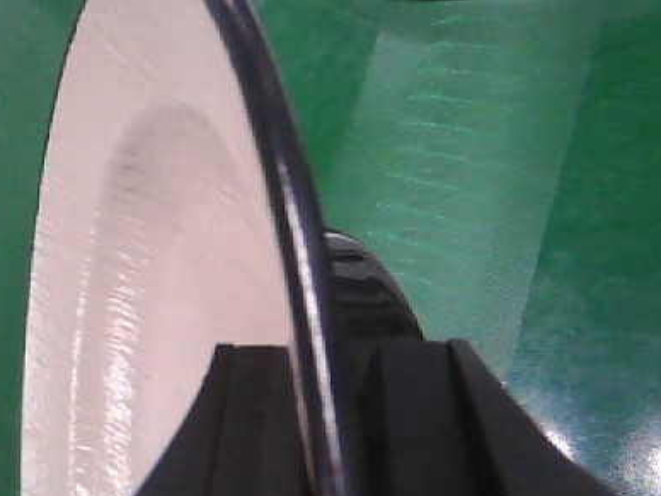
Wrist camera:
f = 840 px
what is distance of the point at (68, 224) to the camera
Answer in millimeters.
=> approx. 233 mm
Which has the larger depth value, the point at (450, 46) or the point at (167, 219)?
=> the point at (450, 46)
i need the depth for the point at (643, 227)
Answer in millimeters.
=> approx. 423 mm
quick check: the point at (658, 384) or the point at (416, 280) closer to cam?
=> the point at (658, 384)
